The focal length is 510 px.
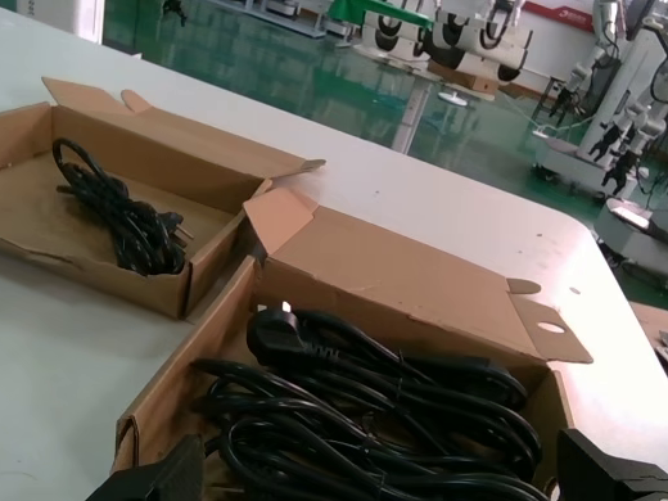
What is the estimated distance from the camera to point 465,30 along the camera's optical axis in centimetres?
155.4

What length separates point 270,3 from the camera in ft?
14.95

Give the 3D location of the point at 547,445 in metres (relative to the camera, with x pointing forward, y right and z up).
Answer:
(0.316, 0.137, -0.124)

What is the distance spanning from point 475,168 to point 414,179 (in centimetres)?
232.8

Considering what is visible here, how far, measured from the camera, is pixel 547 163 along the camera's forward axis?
112.66 inches

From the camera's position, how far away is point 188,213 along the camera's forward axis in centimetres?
50.3

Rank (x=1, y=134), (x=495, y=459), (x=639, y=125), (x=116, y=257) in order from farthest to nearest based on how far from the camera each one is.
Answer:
1. (x=639, y=125)
2. (x=1, y=134)
3. (x=116, y=257)
4. (x=495, y=459)

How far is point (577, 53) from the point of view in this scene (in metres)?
4.53

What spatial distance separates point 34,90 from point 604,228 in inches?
84.93

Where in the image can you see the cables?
(373, 414)

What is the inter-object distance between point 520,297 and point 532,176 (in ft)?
9.31

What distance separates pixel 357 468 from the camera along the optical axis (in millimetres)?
257

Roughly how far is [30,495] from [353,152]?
2.064ft

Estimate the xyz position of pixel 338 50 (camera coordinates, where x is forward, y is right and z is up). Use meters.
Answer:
(4.430, 0.041, 1.781)

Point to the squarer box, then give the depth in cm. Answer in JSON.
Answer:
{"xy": [27, 203], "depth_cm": 44.4}

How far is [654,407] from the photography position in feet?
1.45

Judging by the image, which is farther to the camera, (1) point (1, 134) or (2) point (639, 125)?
(2) point (639, 125)

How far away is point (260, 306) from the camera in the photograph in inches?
15.89

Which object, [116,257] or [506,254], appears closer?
[116,257]
